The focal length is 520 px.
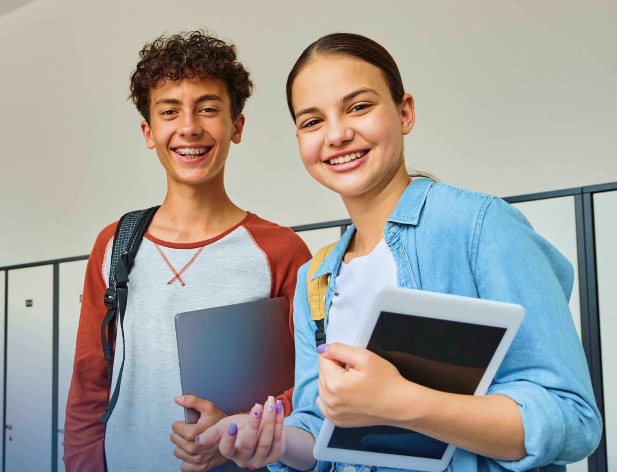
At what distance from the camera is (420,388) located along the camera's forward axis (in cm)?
63

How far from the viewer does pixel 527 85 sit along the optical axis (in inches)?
95.3

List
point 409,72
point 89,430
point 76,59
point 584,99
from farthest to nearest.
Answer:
point 76,59 > point 409,72 > point 584,99 > point 89,430

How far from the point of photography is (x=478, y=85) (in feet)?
8.40

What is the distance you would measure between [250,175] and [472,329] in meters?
2.84

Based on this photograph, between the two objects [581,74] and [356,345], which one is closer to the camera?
[356,345]

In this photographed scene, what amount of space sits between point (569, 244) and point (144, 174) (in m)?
2.97

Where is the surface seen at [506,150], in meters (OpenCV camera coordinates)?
(0.93, -0.40, 2.46)

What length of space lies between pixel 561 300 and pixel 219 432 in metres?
0.58

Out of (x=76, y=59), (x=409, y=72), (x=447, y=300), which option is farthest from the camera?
(x=76, y=59)

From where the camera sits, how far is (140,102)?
1.41 metres

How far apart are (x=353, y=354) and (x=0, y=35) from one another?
560cm

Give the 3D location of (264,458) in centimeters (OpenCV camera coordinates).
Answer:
(-7, 37, 86)

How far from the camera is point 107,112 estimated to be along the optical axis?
4117 millimetres

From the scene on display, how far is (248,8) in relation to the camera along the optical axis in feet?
11.4

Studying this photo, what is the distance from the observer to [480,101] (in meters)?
2.55

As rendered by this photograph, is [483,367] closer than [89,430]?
Yes

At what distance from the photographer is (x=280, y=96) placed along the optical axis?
10.8 ft

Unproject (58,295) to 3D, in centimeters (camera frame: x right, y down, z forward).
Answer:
(-162, 38, 338)

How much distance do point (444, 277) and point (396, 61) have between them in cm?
240

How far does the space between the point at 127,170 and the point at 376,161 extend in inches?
135

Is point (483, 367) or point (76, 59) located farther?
point (76, 59)

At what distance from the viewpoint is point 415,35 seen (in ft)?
9.16
